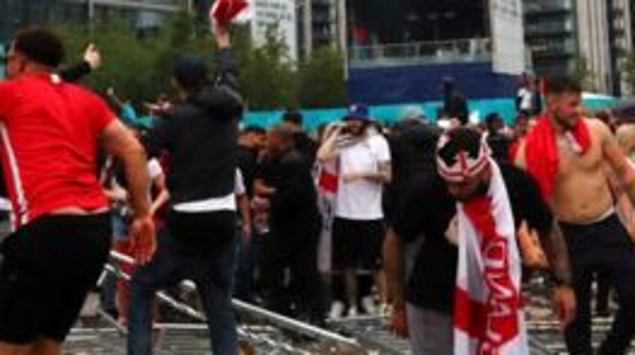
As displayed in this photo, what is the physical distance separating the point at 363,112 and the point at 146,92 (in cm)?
3470

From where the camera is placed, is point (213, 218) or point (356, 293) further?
point (356, 293)

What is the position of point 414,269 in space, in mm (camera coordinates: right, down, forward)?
(452, 419, 3658)

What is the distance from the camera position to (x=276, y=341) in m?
6.39

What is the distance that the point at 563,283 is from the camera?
12.8 ft

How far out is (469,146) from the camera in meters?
3.32

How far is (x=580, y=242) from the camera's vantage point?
4.92 meters

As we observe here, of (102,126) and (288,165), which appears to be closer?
(102,126)

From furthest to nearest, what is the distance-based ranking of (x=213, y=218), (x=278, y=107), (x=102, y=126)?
1. (x=278, y=107)
2. (x=213, y=218)
3. (x=102, y=126)

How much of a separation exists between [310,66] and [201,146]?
50816mm

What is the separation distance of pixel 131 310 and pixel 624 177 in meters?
3.16

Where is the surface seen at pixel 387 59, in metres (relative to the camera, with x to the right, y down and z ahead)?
(5.10, -8.43, 56.46)

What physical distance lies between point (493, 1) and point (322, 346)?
2072 inches

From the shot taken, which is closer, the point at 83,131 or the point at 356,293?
the point at 83,131

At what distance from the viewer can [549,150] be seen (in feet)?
16.3

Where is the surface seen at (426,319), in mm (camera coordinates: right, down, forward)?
(492, 632, 3551)

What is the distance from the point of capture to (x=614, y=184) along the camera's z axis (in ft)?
16.2

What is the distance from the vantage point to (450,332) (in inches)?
138

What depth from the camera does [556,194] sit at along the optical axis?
195 inches

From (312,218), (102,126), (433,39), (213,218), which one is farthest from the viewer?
(433,39)

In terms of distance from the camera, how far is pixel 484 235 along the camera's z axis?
10.9 feet

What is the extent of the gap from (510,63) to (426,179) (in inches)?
2208

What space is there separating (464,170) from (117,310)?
19.5ft
